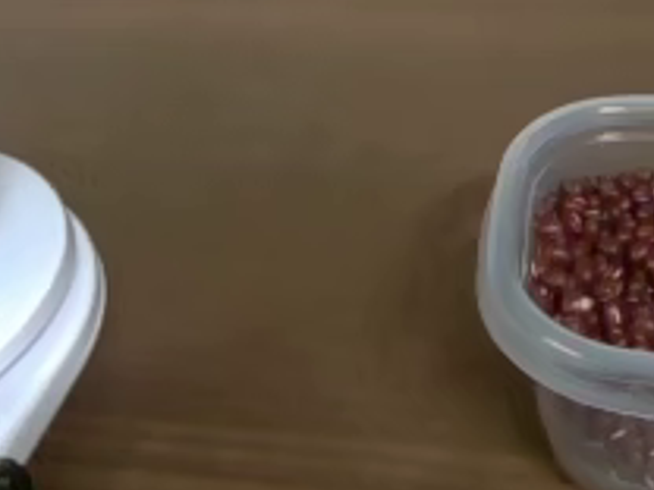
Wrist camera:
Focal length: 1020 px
Could you estimate how far pixel column 70, row 416 is from the camera? Tell me briefly.
Answer: Somewhere near 33.8 centimetres.
Could you estimate how far pixel column 554, row 133 is from the camera? Tell me briefly.
Answer: Somewhere near 29.3 centimetres.
Could you estimate how far pixel column 391, row 312 is from the camera? Tell me briefly.
Answer: Somewhere near 35.3 centimetres.
Could you estimate how far pixel column 341, row 171 is from the camera? Tell me briefly.
Answer: Somewhere near 42.0 centimetres.
Could you estimate how far pixel column 227, row 215 is from the camera? Tell me briefly.
Answer: Somewhere near 40.5 centimetres.
Could you estimate how far pixel column 67, row 136 is from the camera? Tell me briefly.
Answer: Somewhere near 46.1 centimetres.
For this image, determine the depth of pixel column 51, row 139. Tell me briefly.
Answer: Maybe 46.0 centimetres.
Give me the direct distance from pixel column 554, row 133 to pixel column 227, row 215. Tell me briefly.
Answer: Roughly 15.3 centimetres.
